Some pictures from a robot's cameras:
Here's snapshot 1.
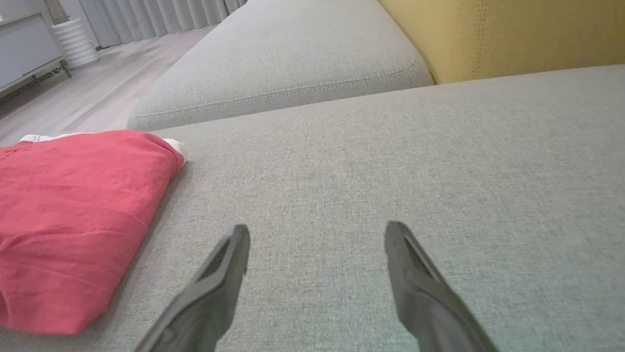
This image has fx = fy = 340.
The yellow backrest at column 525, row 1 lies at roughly 42.8 cm from the camera.
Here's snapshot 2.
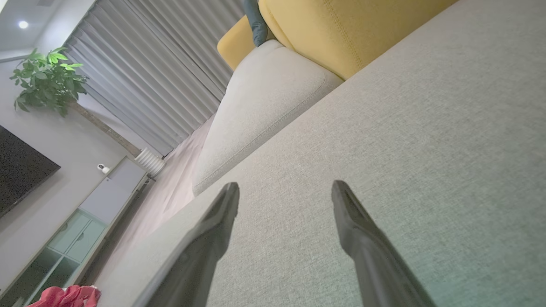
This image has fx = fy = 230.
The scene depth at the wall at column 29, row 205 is 210.8 cm.
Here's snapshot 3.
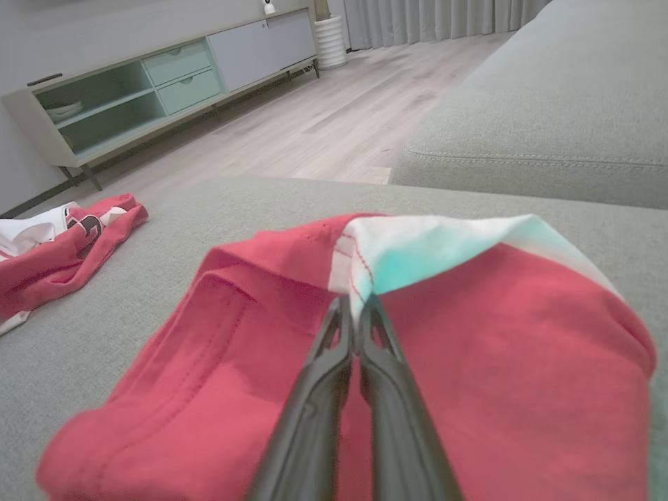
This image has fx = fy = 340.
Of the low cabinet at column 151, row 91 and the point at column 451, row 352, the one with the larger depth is the low cabinet at column 151, row 91.
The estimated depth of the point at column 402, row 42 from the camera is 349.4 cm.
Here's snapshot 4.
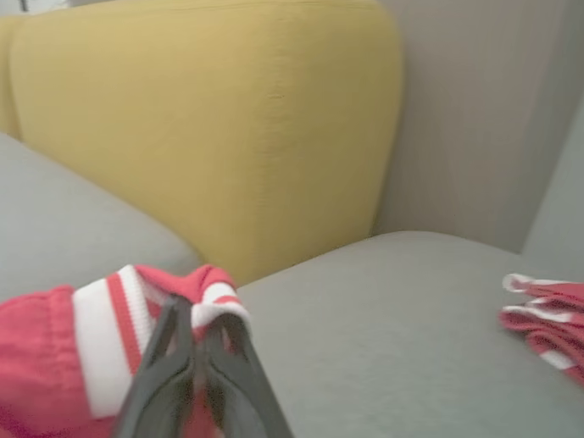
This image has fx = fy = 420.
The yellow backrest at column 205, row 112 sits 58.6 cm from the camera.
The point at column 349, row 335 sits 37.0 cm from the camera.
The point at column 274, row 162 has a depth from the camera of 55.8 cm.
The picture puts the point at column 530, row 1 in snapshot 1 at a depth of 42.6 cm.
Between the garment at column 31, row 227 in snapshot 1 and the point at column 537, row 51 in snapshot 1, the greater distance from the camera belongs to the point at column 537, row 51 in snapshot 1.
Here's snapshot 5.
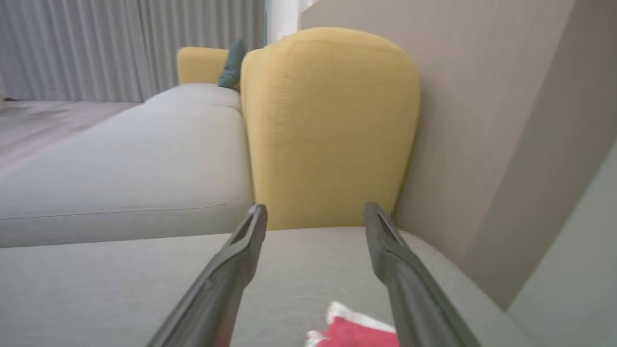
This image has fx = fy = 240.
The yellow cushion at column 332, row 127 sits 43.5 cm from the camera.
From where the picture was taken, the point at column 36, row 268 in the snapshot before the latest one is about 44.7 cm away.
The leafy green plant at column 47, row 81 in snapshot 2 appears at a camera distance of 270.3 cm.
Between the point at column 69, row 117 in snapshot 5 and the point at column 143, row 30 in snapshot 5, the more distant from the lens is the point at column 143, row 30 in snapshot 5.
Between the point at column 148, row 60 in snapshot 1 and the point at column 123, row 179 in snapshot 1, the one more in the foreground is the point at column 123, row 179 in snapshot 1.
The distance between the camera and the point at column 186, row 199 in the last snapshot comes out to 50.8 cm.
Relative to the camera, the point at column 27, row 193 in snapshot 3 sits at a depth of 187.0 cm.
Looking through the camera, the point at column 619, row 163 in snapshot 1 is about 20.4 cm away.
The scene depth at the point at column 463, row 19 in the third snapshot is 309.4 cm.
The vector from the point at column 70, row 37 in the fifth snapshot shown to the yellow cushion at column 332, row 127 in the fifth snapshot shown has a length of 391.4 cm.
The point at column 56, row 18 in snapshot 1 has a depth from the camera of 291.3 cm.
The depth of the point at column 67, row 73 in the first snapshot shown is 277.2 cm.
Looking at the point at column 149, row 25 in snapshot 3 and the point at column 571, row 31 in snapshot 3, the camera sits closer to the point at column 571, row 31 in snapshot 3.
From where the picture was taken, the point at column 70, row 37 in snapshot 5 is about 277.8 cm away.
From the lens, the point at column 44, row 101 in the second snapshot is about 278.6 cm away.
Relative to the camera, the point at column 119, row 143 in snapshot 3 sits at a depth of 184.4 cm.
